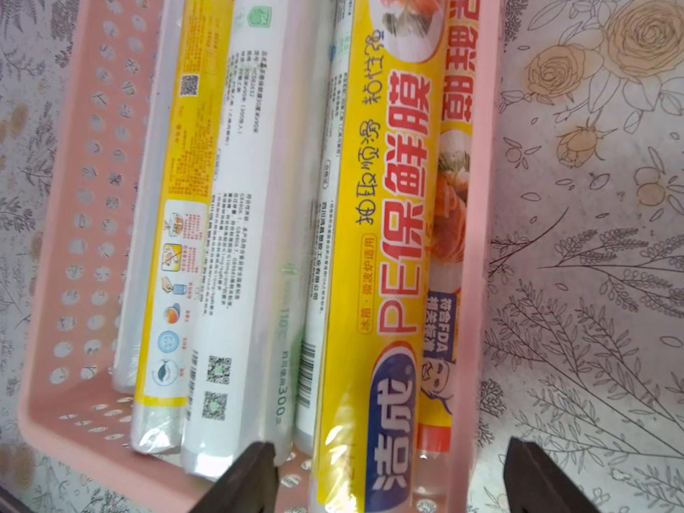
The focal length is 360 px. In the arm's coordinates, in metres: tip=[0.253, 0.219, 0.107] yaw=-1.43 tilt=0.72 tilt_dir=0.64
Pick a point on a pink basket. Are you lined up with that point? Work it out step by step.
Pink basket: at (72, 411)
Where the gripper would land if lowered vertically: (440, 422)
Offset right in the picture ≈ -0.223 m
Offset up in the picture ≈ -0.013 m, after correcting for the viewing angle (in raw pixels, the point is above the landing spot)
Picture right, in the arm's axes = (cos(yaw), sin(yaw)) = (cos(-1.43), sin(-1.43)) = (0.140, -0.990)
Picture up, in the arm's axes = (-sin(yaw), cos(yaw)) = (0.990, 0.140)
Move = offset right × picture right + offset up × picture up = -0.223 × (0.140, -0.990) + (-0.013) × (0.990, 0.140) = (-0.044, 0.219) m
Goal = tip + move = (0.253, 0.219) + (-0.044, 0.219) = (0.209, 0.438) m
Distance to move = √((-0.044)² + 0.219²) = 0.223 m
Lined up (within 0.02 m)? 0.223 ≥ 0.02, so no
